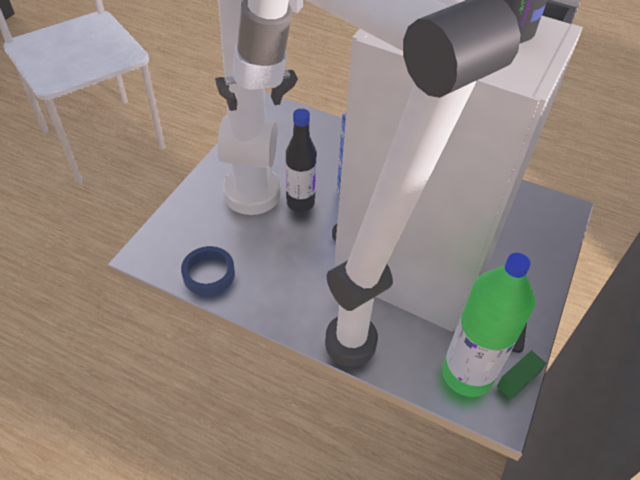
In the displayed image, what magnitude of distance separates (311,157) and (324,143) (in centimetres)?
24.8

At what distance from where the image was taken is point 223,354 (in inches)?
82.92

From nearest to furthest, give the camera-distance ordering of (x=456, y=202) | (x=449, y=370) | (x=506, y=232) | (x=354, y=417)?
1. (x=456, y=202)
2. (x=449, y=370)
3. (x=506, y=232)
4. (x=354, y=417)

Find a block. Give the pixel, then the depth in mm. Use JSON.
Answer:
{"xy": [521, 374], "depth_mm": 1019}

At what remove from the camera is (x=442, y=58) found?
0.515m

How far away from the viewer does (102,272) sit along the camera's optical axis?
2.306 metres

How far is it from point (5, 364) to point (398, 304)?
60.31 inches

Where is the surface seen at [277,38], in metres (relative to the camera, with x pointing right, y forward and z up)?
(-0.057, 0.832, 0.269)

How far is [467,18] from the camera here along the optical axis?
51.0cm

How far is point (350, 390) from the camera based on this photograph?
6.683 ft

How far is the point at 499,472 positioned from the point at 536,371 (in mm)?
1005

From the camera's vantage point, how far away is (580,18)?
3.518 meters

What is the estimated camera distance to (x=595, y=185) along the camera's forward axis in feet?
8.774

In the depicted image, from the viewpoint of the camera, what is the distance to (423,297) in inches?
42.45

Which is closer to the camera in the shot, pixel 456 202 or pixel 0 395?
pixel 456 202

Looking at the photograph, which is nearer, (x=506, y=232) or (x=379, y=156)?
(x=379, y=156)

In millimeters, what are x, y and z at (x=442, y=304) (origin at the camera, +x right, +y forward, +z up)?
(210, 1065, -110)

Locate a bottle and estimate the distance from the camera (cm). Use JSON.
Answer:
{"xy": [489, 327], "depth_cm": 87.0}

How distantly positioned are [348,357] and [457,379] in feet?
0.589
